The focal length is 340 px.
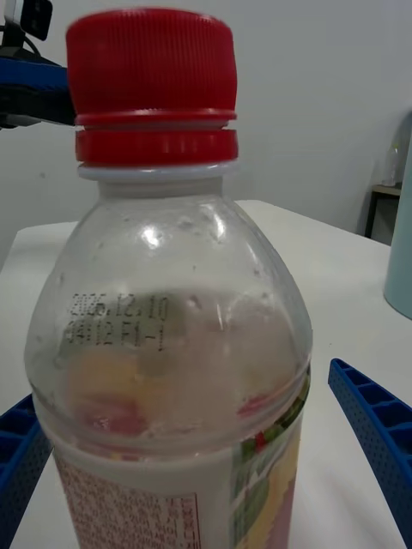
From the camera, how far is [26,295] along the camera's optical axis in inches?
17.10

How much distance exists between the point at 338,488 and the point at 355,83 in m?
1.754

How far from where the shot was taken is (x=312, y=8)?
130.4cm

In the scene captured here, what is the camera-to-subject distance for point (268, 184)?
153.4 centimetres

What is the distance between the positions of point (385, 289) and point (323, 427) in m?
0.225

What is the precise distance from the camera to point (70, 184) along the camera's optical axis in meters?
1.217

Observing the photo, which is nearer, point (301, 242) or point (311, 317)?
point (311, 317)

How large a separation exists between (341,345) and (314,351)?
2.8cm

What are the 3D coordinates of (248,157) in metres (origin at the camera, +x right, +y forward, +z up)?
(0.197, 1.446, 0.516)

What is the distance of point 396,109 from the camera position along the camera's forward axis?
64.27 inches

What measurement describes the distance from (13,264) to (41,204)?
2.489ft

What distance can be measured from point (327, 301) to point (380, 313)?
0.186 ft

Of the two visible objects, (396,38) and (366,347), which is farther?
(396,38)

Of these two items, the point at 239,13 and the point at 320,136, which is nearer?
the point at 239,13

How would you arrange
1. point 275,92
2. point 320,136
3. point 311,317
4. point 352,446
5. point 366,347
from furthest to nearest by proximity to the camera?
point 320,136
point 275,92
point 311,317
point 366,347
point 352,446

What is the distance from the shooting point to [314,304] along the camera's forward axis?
15.28 inches

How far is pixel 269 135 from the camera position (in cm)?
144.3

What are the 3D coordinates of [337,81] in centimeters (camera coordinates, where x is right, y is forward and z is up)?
(59.3, 146.3, 86.4)

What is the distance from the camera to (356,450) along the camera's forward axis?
21.1 cm

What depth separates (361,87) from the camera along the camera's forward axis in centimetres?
152.0

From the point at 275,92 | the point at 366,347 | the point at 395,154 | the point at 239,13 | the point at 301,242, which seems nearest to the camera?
the point at 366,347

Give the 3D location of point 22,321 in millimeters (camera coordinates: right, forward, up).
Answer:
(-201, 374, -49)

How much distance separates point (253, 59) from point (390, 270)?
1.244 metres
